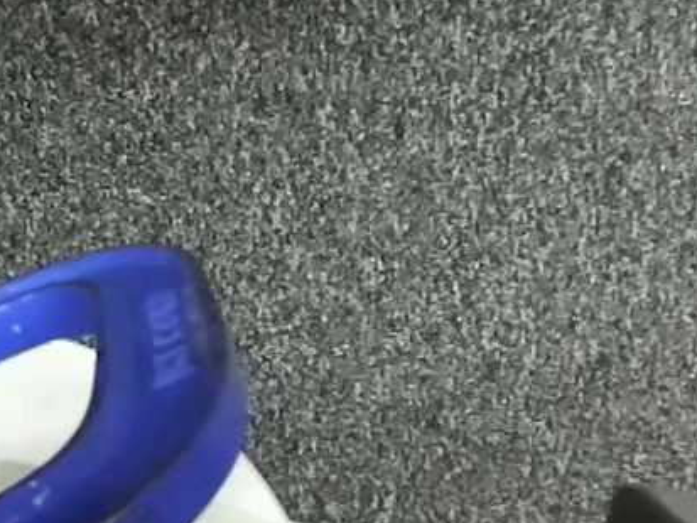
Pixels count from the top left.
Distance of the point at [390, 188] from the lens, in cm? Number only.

95.4

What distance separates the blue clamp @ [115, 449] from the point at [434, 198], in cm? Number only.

79.7

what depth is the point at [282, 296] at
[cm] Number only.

96.3

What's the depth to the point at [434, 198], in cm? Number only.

96.5

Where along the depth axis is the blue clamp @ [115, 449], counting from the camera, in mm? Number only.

178

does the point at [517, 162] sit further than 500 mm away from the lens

yep

